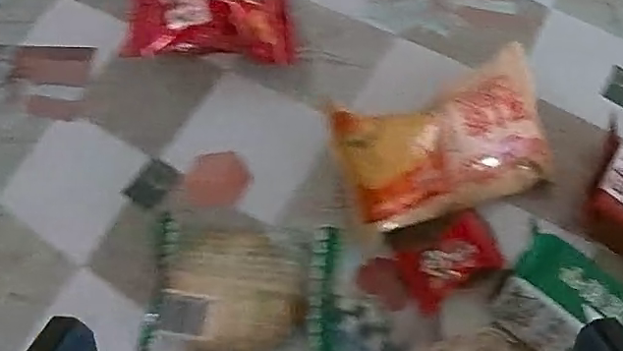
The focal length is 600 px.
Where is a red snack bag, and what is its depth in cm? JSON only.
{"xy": [183, 10], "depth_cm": 27.2}
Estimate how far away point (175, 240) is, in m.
0.254
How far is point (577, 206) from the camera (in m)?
0.260
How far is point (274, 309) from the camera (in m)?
0.224
